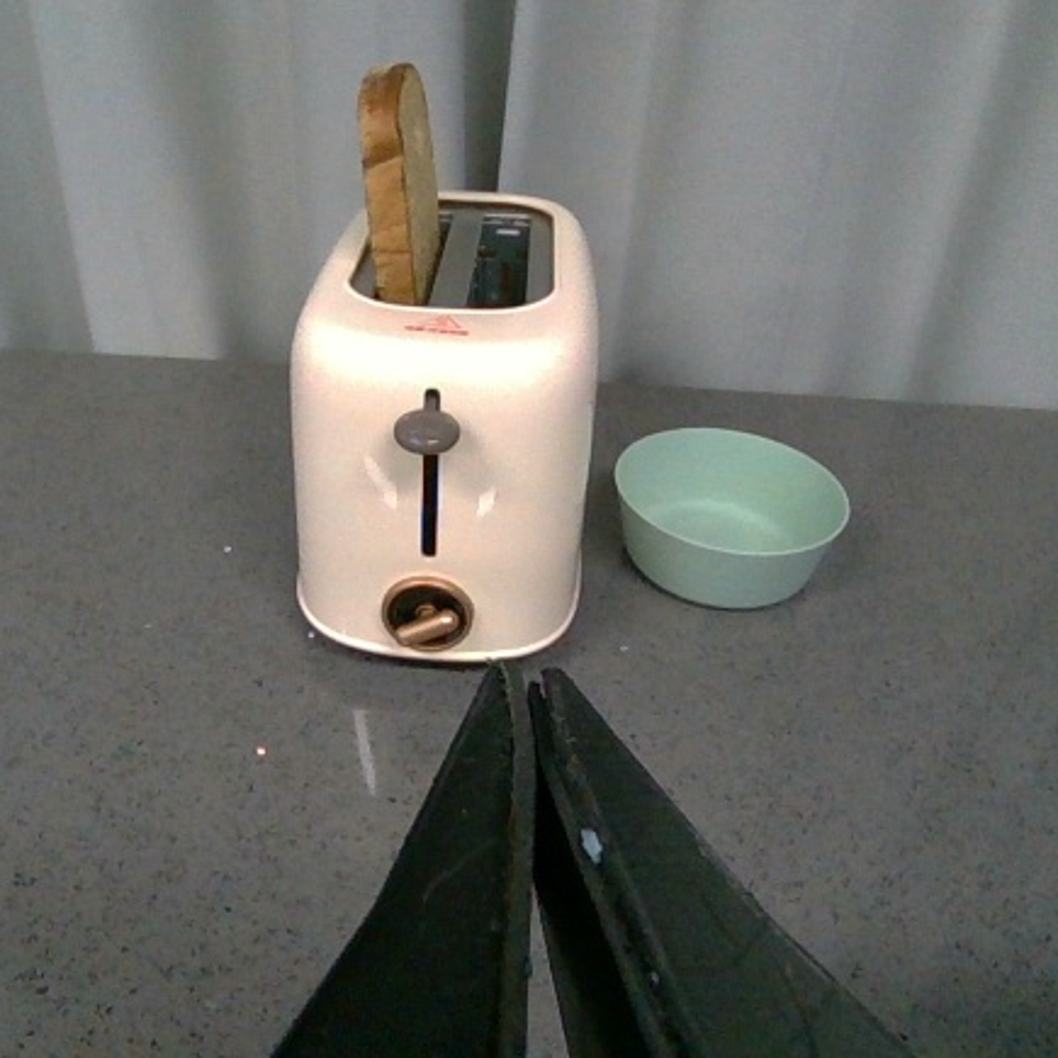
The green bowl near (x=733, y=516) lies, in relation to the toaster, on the right side of it in the image.
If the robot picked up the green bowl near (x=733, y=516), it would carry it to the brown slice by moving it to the left in the frame.
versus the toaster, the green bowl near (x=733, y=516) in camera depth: farther
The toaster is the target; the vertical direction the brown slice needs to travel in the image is down.
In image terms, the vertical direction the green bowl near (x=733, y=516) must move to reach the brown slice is up.
